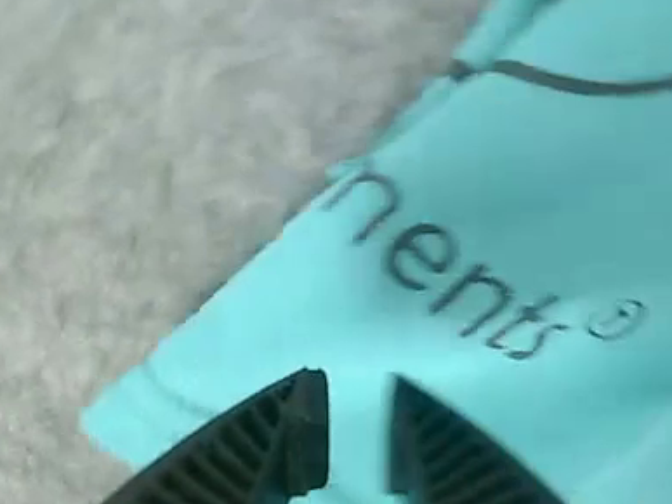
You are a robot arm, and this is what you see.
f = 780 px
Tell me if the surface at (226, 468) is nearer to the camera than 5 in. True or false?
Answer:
true
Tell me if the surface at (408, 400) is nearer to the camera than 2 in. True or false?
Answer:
false
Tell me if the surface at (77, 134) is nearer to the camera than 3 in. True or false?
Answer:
false
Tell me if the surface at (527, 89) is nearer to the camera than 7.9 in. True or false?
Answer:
true
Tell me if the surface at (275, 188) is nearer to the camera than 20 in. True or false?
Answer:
true
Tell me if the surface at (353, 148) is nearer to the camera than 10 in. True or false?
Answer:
true
